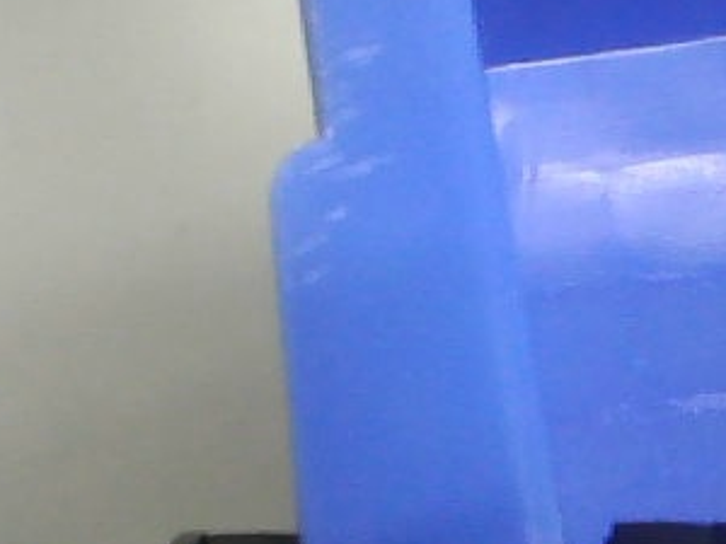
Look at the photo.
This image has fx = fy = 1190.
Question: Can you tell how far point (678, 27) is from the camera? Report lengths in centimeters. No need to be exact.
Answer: ~29 cm

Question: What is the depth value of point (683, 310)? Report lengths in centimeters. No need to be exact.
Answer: ~28 cm

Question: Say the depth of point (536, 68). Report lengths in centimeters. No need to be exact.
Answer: ~30 cm

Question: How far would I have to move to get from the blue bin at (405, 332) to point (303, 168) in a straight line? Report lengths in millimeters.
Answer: ~18 mm

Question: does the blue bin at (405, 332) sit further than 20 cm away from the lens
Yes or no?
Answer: no

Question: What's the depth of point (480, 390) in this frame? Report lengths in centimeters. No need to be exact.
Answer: ~9 cm

